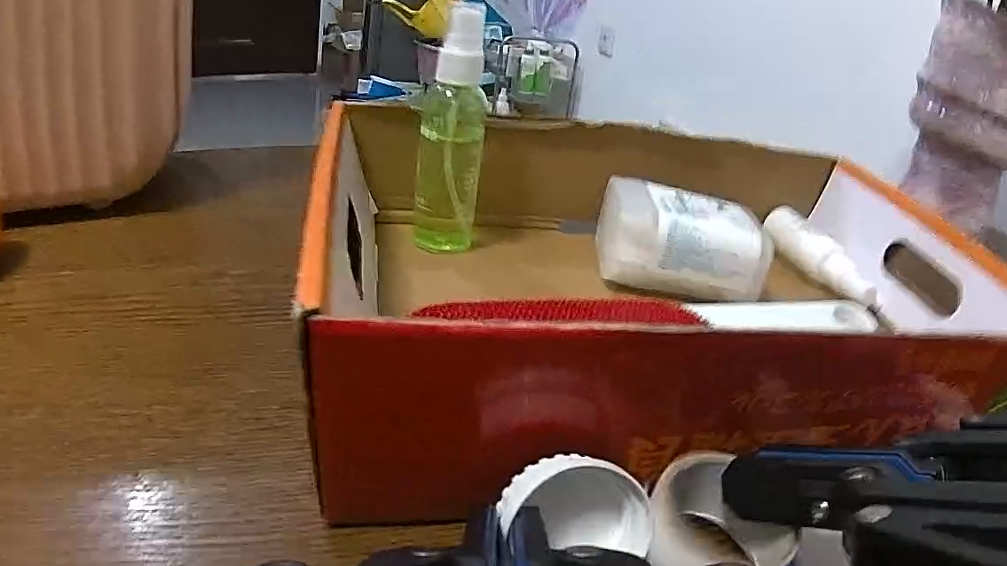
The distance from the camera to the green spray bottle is 30.2 cm.
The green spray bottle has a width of 3.1 cm.
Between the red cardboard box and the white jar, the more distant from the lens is the white jar.
